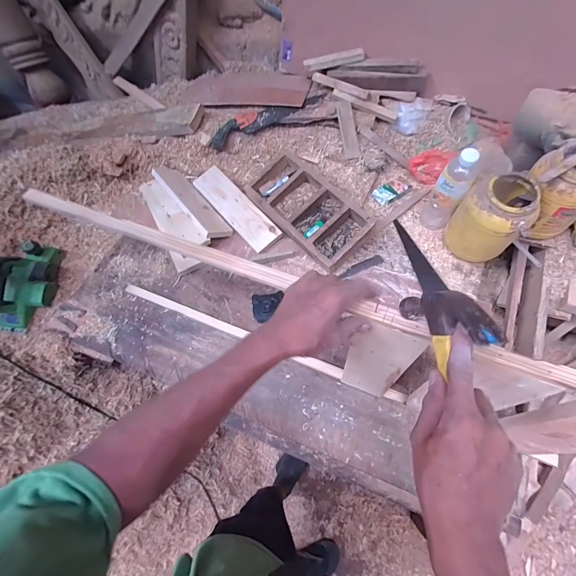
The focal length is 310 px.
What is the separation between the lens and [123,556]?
1.06 meters

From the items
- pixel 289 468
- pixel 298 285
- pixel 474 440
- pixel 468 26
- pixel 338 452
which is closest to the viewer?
pixel 474 440

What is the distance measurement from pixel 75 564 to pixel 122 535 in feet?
3.62

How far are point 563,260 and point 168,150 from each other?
1246mm

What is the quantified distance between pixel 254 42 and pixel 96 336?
112.6 centimetres

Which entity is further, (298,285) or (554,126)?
(554,126)

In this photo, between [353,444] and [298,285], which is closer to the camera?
[298,285]

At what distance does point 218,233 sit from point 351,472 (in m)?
0.86

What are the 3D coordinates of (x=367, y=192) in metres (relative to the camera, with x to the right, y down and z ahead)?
(0.251, -0.303, 0.974)

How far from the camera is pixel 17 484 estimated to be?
26.6 cm

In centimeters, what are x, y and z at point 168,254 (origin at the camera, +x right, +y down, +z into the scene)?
(-36.4, -10.4, 94.1)

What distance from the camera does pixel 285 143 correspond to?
1037mm

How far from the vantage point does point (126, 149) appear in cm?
108.6

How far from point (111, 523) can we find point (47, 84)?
1.81 m

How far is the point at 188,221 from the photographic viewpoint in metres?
0.94

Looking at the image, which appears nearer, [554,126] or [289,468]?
[554,126]

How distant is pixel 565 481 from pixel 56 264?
1.71 metres

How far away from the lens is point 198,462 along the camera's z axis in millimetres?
1206

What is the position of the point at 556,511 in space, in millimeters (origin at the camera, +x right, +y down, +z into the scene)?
(853, 710, 980)

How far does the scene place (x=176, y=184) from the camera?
99.7 cm

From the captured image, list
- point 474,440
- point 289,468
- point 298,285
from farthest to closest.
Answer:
1. point 289,468
2. point 298,285
3. point 474,440

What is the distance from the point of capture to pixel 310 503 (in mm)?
1220

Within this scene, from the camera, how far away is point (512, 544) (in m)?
0.98
